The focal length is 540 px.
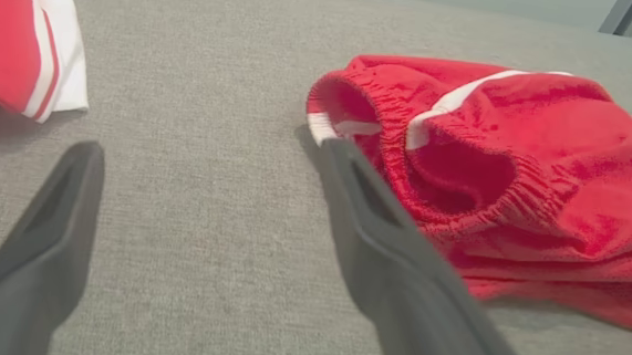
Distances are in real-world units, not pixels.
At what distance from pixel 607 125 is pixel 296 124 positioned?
0.150m

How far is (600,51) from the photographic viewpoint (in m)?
0.494

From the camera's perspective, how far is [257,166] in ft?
0.879

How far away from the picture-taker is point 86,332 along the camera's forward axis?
19.5 cm

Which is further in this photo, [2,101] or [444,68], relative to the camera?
[444,68]

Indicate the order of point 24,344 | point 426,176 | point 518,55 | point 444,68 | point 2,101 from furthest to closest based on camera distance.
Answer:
1. point 518,55
2. point 444,68
3. point 426,176
4. point 2,101
5. point 24,344

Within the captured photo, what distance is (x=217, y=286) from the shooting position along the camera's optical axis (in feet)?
0.726

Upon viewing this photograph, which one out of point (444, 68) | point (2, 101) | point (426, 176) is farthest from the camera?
point (444, 68)

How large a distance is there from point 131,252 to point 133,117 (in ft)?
0.260

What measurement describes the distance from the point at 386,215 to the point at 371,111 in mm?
185

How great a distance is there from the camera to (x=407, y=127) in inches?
10.06

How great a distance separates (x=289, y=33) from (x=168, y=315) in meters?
0.227

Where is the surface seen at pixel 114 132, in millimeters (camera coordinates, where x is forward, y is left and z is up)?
(257, 98, 21)

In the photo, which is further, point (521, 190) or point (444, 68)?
point (444, 68)

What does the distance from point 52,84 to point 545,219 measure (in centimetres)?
20.8

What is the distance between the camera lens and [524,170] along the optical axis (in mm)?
216

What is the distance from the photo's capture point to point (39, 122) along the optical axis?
247 millimetres

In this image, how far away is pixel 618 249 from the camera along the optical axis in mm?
235

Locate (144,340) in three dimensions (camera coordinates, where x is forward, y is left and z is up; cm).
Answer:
(20.0, 6.1, -5.8)

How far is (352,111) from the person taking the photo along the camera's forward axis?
27.9 centimetres

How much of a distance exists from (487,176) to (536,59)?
0.240m

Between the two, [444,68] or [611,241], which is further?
[444,68]

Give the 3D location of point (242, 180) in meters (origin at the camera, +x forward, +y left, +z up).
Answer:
(0.259, 0.034, -0.002)
